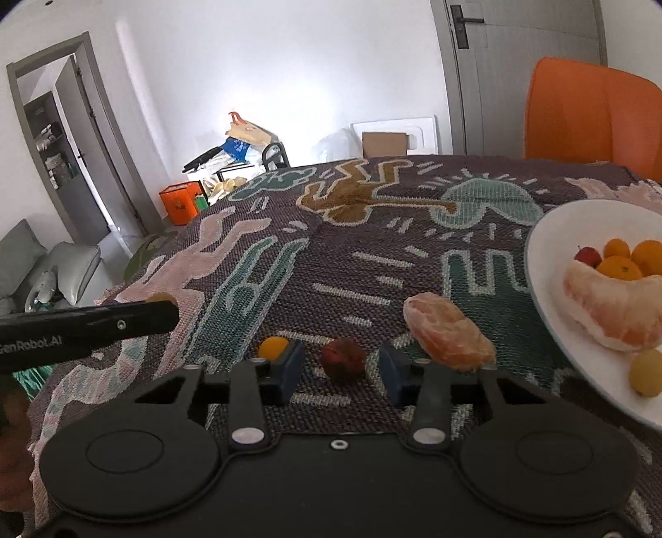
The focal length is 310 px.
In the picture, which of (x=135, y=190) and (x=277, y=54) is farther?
(x=135, y=190)

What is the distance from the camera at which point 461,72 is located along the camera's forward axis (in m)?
1.18

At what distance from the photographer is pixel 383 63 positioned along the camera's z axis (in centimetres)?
129.3

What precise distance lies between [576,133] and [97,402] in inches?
33.10

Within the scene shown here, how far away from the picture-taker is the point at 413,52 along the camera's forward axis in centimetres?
120.1

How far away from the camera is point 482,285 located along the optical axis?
20.1cm

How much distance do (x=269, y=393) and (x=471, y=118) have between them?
163.0 centimetres

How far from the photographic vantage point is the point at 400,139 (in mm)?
1495

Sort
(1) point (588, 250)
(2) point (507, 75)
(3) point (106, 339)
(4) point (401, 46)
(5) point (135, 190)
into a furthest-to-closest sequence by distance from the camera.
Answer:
1. (5) point (135, 190)
2. (4) point (401, 46)
3. (2) point (507, 75)
4. (1) point (588, 250)
5. (3) point (106, 339)

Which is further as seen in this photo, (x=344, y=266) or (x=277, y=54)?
(x=277, y=54)

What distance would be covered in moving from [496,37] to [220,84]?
166.1 cm

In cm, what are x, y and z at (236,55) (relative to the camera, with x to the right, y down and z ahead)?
(-63.7, -133.9, 147.1)

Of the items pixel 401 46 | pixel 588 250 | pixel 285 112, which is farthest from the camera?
pixel 285 112

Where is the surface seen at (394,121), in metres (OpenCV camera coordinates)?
(0.291, -0.801, 1.471)

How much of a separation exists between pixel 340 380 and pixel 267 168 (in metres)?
1.72

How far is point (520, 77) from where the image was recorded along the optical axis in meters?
1.07

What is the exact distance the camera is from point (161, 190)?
2353 millimetres

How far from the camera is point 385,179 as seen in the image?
0.38 meters

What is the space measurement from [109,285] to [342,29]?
5.784 feet

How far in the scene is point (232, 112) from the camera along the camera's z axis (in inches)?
67.14

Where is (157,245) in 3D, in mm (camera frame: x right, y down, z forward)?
(-1503, -226, 2226)

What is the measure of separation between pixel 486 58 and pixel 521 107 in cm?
29.6

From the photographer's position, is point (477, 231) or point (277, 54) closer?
point (477, 231)
